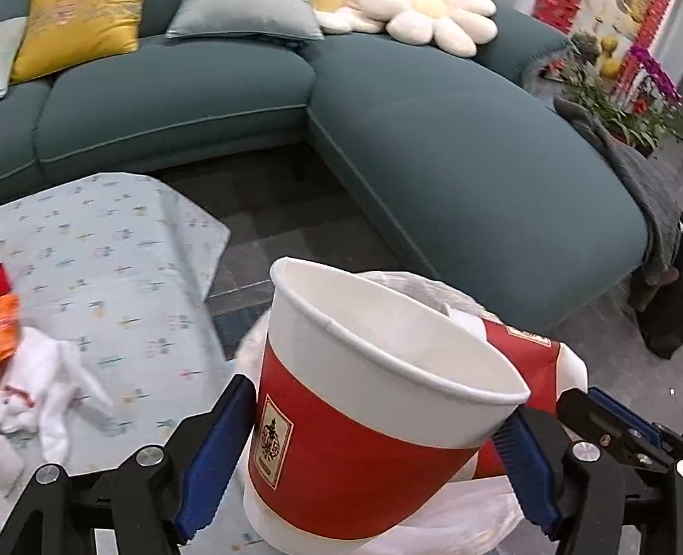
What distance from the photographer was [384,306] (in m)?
0.124

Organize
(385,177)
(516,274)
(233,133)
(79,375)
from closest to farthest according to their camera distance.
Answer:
(79,375)
(516,274)
(385,177)
(233,133)

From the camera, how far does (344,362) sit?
80mm

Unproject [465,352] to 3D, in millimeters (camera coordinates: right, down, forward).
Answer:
(38, 23, 113)

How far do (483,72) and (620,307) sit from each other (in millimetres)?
895

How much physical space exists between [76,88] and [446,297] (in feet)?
3.045

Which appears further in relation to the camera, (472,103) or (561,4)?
(561,4)

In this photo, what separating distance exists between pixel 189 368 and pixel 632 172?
3.229ft

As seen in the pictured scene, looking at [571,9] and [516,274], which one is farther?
[571,9]

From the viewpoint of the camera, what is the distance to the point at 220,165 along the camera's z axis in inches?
45.99

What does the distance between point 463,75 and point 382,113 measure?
0.411 meters

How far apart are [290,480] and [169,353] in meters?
0.229

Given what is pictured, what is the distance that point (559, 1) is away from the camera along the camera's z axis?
1256 millimetres

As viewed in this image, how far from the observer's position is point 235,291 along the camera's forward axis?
880 mm

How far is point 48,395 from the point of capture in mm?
238

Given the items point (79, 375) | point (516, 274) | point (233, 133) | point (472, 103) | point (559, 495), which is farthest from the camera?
point (233, 133)

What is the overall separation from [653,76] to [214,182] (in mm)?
2108

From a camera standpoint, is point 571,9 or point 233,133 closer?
point 233,133

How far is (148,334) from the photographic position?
29.5 centimetres

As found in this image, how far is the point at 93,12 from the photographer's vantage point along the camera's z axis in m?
0.709

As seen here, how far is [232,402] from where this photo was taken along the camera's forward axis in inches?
3.93

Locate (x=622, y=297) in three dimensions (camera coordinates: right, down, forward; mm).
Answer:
(967, 73, 1083)

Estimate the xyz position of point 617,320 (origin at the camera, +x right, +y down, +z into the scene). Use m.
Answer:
(0.885, 0.142, 1.014)
